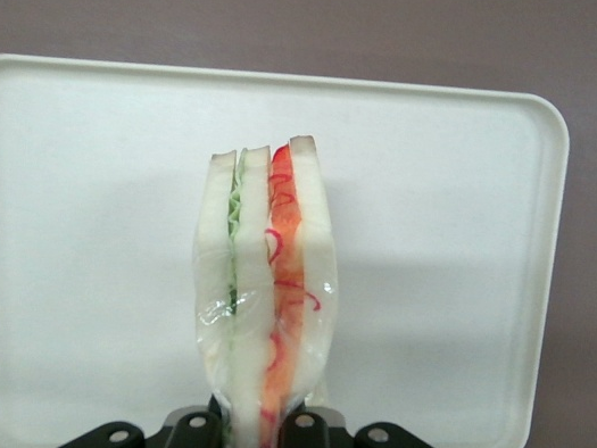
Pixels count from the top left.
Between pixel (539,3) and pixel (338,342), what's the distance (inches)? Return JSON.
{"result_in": 10.2}
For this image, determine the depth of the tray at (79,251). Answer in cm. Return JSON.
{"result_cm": 27.9}
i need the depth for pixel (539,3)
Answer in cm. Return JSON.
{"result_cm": 29.3}
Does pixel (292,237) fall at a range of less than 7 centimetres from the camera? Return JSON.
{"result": false}
